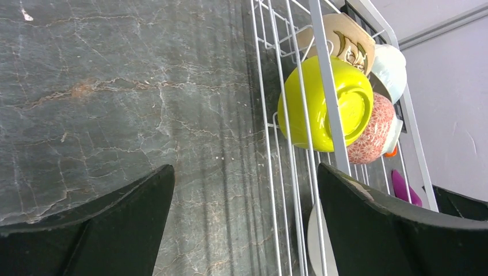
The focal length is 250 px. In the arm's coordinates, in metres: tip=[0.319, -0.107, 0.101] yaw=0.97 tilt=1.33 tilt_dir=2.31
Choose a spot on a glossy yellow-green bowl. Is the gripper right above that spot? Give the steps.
Glossy yellow-green bowl: at (353, 86)
Going straight down, the gripper lands at: (172, 188)
Gap right in the image ≈ 0.120 m
Gap up in the image ≈ 0.097 m
Image right, in the arm's axes = (cos(yaw), sin(yaw)) = (cos(0.97), sin(0.97)) = (0.565, 0.825)
Image up, in the arm's axes = (-sin(yaw), cos(yaw)) = (-0.825, 0.565)
Move = gap right × image right + gap up × image up = 0.120 × (0.565, 0.825) + 0.097 × (-0.825, 0.565) = (-0.012, 0.154) m
Target = tip + move = (0.319, -0.107) + (-0.012, 0.154) = (0.307, 0.047) m
Length of the move = √((-0.012)² + 0.154²) = 0.154 m
Lined up (within 0.02 m)? 0.154 ≥ 0.02, so no
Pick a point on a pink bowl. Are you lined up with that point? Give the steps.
Pink bowl: at (365, 149)
Going straight down, the gripper lands at: (172, 188)
Gap right in the image ≈ 0.226 m
Gap up in the image ≈ 0.064 m
Image right, in the arm's axes = (cos(yaw), sin(yaw)) = (cos(0.97), sin(0.97)) = (0.565, 0.825)
Image up, in the arm's axes = (-sin(yaw), cos(yaw)) = (-0.825, 0.565)
Move = gap right × image right + gap up × image up = 0.226 × (0.565, 0.825) + 0.064 × (-0.825, 0.565) = (0.075, 0.223) m
Target = tip + move = (0.319, -0.107) + (0.075, 0.223) = (0.394, 0.116) m
Length of the move = √(0.075² + 0.223²) = 0.235 m
Lined up (within 0.02 m)? 0.235 ≥ 0.02, so no
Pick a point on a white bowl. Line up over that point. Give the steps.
White bowl: at (388, 70)
Going straight down, the gripper lands at: (172, 188)
Gap right in the image ≈ 0.266 m
Gap up in the image ≈ 0.186 m
Image right, in the arm's axes = (cos(yaw), sin(yaw)) = (cos(0.97), sin(0.97)) = (0.565, 0.825)
Image up, in the arm's axes = (-sin(yaw), cos(yaw)) = (-0.825, 0.565)
Move = gap right × image right + gap up × image up = 0.266 × (0.565, 0.825) + 0.186 × (-0.825, 0.565) = (-0.003, 0.325) m
Target = tip + move = (0.319, -0.107) + (-0.003, 0.325) = (0.316, 0.218) m
Length of the move = √((-0.003)² + 0.325²) = 0.325 m
Lined up to begin with (within 0.02 m)? 0.325 ≥ 0.02, so no
